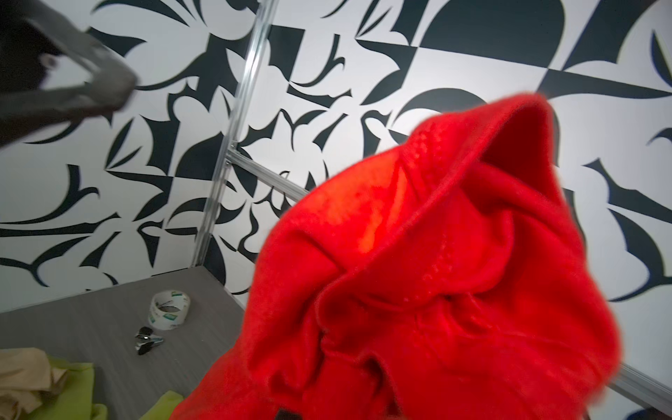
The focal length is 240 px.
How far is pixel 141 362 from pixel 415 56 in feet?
2.802

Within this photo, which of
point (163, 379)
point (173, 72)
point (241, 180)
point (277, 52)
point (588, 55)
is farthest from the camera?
point (241, 180)

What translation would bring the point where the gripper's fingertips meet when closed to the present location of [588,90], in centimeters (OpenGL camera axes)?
(43.4, 23.5, -28.9)

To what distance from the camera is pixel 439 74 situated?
49.1 cm

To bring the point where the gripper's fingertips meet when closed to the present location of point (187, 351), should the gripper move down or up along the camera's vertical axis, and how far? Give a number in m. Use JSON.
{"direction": "down", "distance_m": 0.261}

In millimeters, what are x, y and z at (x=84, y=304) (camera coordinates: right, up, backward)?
(-569, -209, -564)

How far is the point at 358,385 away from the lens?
67 millimetres

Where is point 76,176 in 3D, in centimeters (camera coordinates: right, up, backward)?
(-56.6, 7.6, -54.2)

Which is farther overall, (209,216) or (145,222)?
(209,216)

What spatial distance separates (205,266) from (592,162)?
1.059 metres

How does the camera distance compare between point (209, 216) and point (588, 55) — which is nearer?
point (588, 55)

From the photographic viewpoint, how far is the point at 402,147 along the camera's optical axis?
7.4 cm

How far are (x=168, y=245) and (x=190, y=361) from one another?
39.4 centimetres

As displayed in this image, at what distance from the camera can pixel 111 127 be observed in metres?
0.552

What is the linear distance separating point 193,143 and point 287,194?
1.060 feet

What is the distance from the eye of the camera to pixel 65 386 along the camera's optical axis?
1.281 feet

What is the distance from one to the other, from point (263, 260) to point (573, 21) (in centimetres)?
61.5

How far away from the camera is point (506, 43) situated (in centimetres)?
43.4

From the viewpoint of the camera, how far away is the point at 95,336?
50.9cm

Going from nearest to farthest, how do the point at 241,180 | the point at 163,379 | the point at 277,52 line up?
the point at 163,379 < the point at 277,52 < the point at 241,180

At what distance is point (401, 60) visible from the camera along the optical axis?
52.8 cm

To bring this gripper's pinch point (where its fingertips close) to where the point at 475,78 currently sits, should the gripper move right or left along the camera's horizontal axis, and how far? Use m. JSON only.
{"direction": "right", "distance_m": 0.302}

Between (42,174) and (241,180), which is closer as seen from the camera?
(42,174)

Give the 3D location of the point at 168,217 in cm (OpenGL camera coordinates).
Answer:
(-49.2, -1.7, -75.4)

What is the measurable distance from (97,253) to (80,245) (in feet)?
0.152

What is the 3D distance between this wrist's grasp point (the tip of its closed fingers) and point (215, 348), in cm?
63.1

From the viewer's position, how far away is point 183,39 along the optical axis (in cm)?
58.7
